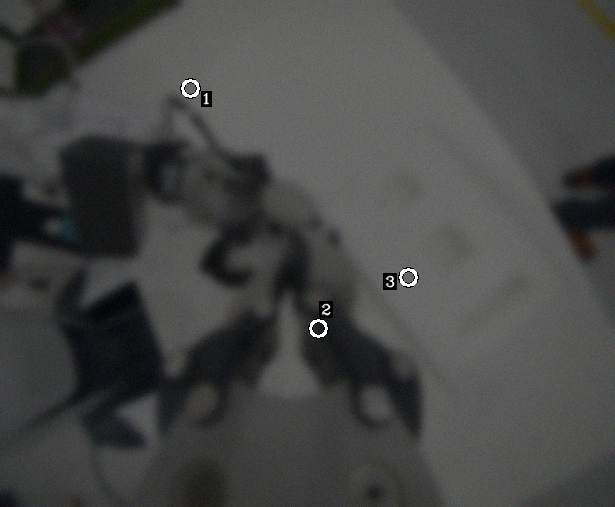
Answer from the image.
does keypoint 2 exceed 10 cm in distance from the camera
no
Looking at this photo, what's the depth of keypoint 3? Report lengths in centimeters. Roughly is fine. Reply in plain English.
I'd estimate 27 cm.
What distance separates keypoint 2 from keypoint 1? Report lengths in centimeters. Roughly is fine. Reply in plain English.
Roughly 48 cm in a straight line.
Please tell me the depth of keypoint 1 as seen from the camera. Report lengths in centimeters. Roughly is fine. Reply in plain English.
40 cm, roughly.
